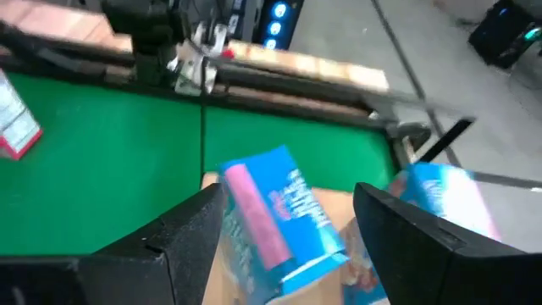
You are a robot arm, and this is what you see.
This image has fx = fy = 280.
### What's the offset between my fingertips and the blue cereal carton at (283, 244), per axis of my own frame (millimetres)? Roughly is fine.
Left by 4 mm, then down by 26 mm, then forward by 4 mm

